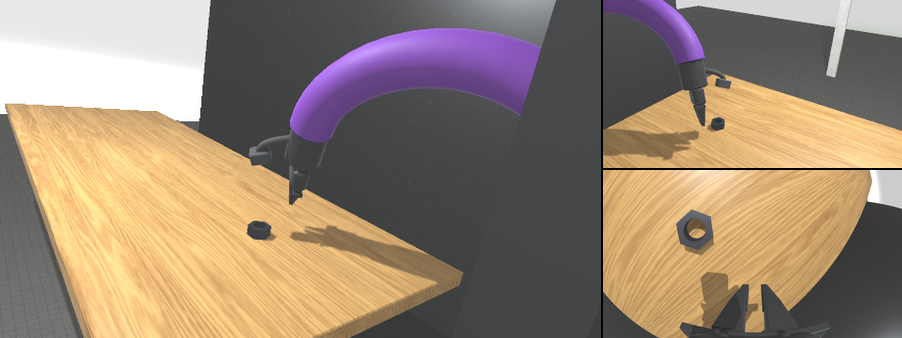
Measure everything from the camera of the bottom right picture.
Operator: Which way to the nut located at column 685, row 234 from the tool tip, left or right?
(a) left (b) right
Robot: (a)
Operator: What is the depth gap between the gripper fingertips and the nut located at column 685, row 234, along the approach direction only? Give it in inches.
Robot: 0.6in
